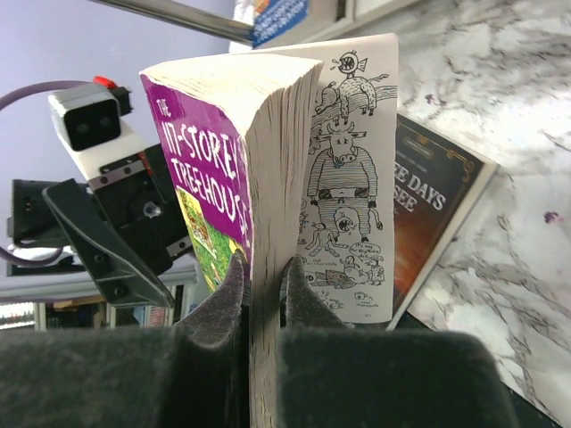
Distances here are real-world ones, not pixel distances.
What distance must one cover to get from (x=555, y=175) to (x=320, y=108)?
0.197m

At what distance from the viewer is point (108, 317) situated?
7.509 feet

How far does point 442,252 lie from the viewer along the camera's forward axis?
326 mm

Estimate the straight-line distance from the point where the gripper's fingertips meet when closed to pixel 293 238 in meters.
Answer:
0.014

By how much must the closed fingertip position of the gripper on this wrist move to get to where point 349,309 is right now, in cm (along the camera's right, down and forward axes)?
(4.3, 3.8, 6.5)

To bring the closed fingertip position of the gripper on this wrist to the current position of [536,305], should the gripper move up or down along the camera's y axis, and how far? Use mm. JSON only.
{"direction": "down", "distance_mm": 49}

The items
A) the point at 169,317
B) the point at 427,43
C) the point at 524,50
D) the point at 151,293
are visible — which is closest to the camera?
the point at 151,293

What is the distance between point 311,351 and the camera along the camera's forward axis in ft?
0.108

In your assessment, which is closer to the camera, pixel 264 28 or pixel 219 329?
pixel 219 329

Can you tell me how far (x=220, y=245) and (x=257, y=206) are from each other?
0.184 ft

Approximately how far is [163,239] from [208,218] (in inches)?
6.14

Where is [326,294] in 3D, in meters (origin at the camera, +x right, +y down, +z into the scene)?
(0.024, 0.048, 0.215)

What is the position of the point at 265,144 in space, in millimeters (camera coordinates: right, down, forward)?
(-8, -24, 116)

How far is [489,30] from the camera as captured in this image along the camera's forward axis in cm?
29.0

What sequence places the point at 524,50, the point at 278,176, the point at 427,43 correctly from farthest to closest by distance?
the point at 427,43, the point at 524,50, the point at 278,176

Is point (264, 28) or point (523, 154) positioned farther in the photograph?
point (264, 28)

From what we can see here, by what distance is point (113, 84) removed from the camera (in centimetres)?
28.2

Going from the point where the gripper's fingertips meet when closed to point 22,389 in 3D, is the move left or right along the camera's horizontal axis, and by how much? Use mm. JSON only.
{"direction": "left", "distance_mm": 17}

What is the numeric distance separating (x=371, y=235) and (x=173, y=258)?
19.0cm

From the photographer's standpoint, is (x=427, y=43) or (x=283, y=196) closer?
(x=283, y=196)

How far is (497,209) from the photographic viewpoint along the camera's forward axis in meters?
0.288

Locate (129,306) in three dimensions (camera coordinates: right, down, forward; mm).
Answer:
(-118, 67, 258)

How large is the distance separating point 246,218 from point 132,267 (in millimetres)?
144

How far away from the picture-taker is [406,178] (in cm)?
35.1

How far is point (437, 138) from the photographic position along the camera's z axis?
32.1 cm

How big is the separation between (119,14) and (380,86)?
0.667 m

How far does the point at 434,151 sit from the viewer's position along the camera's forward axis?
0.324 meters
